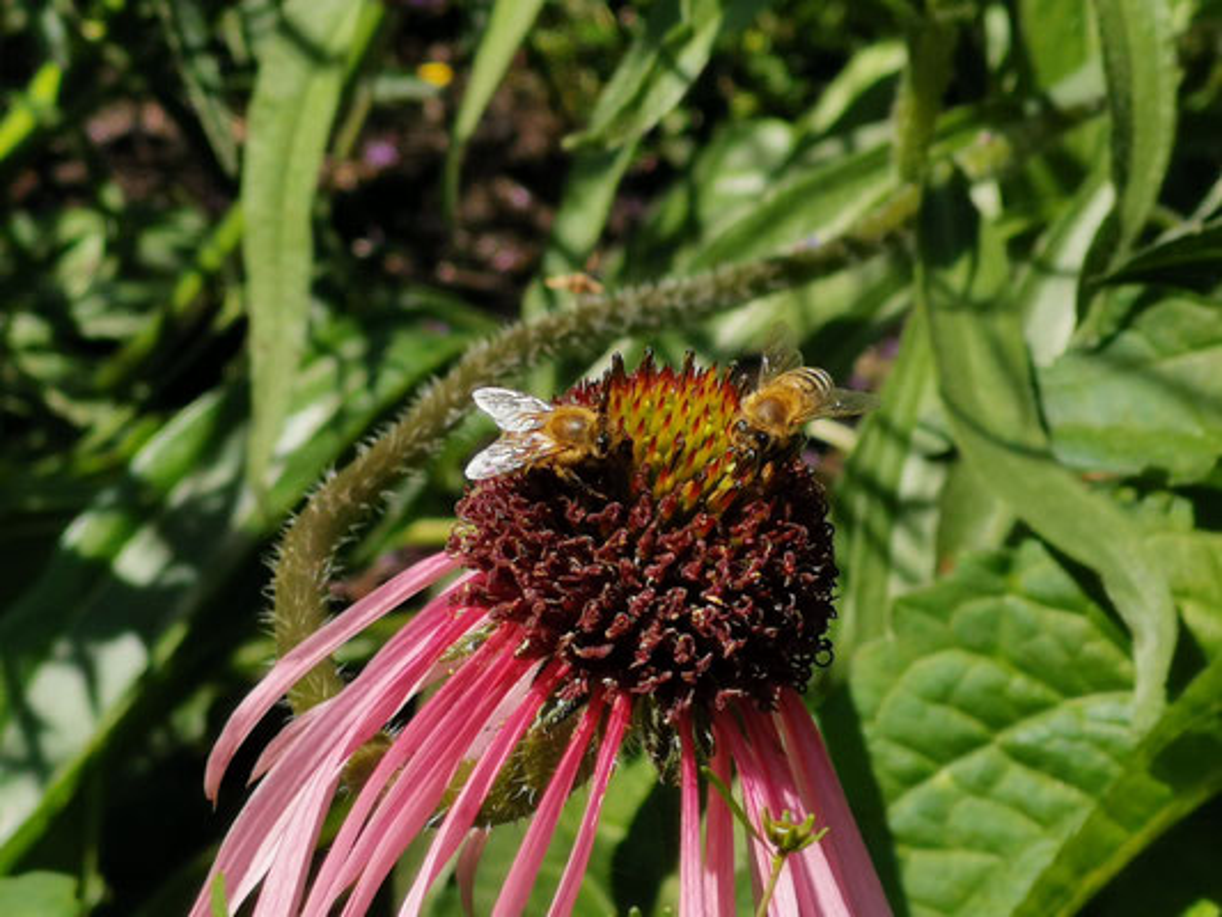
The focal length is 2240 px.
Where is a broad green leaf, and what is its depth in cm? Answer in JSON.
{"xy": [1019, 432], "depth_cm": 23.5}
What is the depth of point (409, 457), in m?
0.221
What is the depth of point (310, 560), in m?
0.208
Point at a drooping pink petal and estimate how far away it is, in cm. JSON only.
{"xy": [322, 652], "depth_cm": 19.5}
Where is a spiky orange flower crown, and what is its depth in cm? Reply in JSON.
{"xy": [661, 551], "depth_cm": 19.0}
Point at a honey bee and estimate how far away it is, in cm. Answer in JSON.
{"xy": [537, 434], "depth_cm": 18.8}
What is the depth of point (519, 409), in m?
0.193
